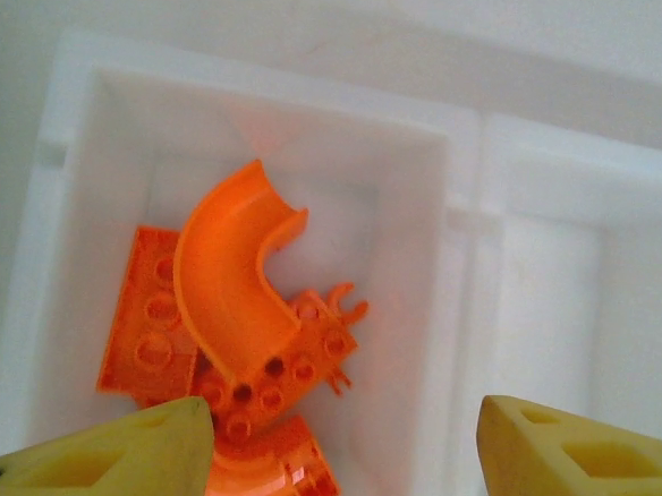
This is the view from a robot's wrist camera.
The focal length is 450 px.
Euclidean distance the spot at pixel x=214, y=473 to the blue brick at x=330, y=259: Not in the image.
flat brick visible: Yes.
